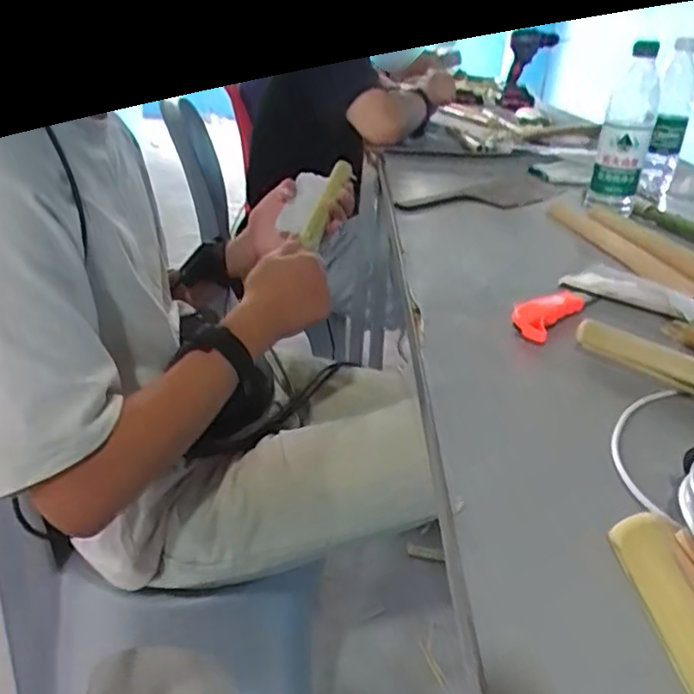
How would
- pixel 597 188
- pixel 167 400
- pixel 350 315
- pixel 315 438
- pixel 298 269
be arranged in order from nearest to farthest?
pixel 167 400 < pixel 298 269 < pixel 315 438 < pixel 597 188 < pixel 350 315

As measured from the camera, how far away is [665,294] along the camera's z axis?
0.586 meters

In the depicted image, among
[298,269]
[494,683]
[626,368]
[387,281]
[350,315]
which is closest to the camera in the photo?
[494,683]

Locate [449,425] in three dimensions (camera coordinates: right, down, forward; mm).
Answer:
(65, 50, 415)

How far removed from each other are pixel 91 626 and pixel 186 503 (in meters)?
0.203

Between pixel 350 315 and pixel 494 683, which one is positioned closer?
pixel 494 683

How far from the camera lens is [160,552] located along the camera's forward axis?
71.6cm

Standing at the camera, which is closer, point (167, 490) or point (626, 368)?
point (626, 368)

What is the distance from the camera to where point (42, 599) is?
75.3 cm

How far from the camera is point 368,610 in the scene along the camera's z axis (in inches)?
49.25

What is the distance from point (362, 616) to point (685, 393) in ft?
3.061

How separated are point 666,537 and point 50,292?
0.488m

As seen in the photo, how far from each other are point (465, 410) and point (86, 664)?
0.647m

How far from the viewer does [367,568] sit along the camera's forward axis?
1.260m

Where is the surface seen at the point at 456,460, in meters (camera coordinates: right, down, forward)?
(0.065, 0.067, 0.386)

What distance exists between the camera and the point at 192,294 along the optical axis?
0.918 m

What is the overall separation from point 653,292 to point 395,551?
0.826m

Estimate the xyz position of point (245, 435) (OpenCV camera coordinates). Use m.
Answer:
(-0.118, 0.103, 0.761)

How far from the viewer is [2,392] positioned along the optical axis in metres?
0.550

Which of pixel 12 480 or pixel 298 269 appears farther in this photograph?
pixel 298 269

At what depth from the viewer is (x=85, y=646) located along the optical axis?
2.588 feet

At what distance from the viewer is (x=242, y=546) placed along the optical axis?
0.673 metres

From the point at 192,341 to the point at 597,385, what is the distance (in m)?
0.388
